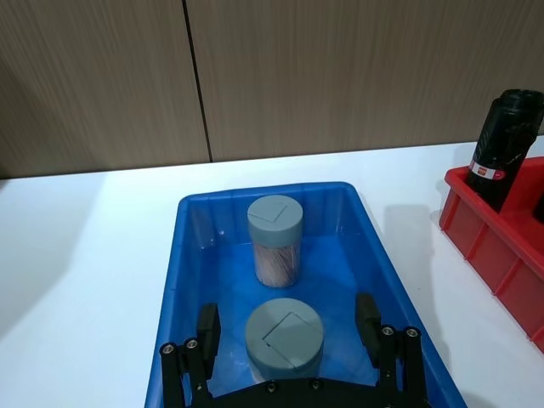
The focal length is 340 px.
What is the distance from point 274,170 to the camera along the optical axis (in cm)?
50.9

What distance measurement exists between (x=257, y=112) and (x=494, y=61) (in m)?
0.35

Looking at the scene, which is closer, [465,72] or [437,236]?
[437,236]

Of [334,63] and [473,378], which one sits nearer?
[473,378]

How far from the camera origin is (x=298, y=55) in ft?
1.46

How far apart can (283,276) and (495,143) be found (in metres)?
0.23

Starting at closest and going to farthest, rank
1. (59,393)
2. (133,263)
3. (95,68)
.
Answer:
(59,393), (133,263), (95,68)

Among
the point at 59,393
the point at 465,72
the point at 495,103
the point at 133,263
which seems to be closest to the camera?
the point at 59,393

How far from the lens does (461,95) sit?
0.51 meters

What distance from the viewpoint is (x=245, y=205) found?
34.2 cm

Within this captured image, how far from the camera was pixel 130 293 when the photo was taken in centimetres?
33.3

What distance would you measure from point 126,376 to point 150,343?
0.03 m

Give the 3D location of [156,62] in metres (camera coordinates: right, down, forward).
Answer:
(-0.150, -0.176, 0.429)

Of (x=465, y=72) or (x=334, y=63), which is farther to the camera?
(x=465, y=72)

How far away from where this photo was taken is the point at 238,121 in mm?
492

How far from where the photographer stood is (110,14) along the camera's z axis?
0.39 metres

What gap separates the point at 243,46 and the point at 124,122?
198 millimetres

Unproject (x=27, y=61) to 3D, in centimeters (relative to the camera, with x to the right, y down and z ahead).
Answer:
(-30.3, -17.0, 40.9)

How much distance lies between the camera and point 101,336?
0.30 meters

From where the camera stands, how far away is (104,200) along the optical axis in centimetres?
45.5

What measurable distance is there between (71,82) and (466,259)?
520mm

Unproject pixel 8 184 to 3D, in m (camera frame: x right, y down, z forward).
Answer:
(-0.390, -0.022, 0.489)

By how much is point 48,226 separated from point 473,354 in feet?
1.57
